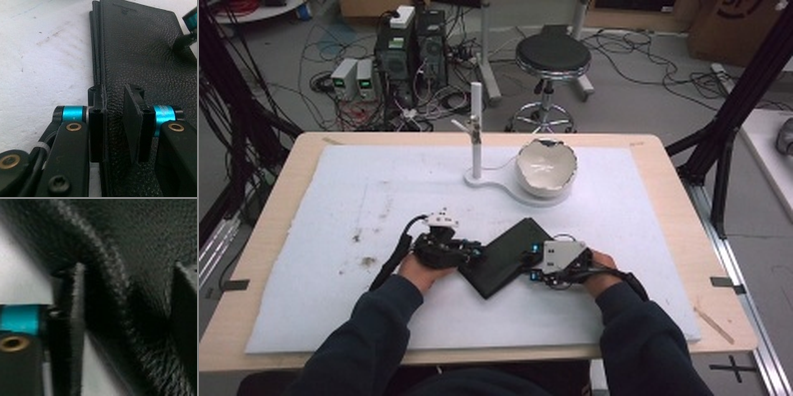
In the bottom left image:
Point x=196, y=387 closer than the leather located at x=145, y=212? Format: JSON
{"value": true}
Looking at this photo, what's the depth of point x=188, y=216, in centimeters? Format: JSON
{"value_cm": 13.8}
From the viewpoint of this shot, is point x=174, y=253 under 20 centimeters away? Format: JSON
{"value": true}
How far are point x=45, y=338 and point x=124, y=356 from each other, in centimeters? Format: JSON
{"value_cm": 2.9}
